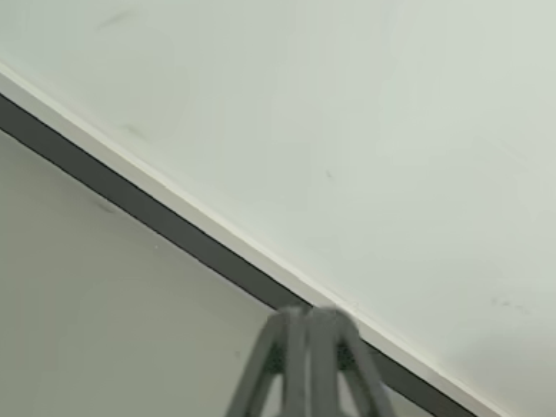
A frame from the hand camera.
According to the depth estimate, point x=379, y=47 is 71.5 cm from the camera.
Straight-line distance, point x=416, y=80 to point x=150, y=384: 41.6 cm.
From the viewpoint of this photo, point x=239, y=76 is 75.0 cm away.
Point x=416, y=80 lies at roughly 72.8 cm from the camera.
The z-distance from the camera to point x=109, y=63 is 76.0 cm.
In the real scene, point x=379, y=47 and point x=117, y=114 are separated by 29.7 cm, point to point.
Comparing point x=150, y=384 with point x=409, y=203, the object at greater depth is point x=409, y=203.
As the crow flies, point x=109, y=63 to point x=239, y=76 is 14.0 cm.
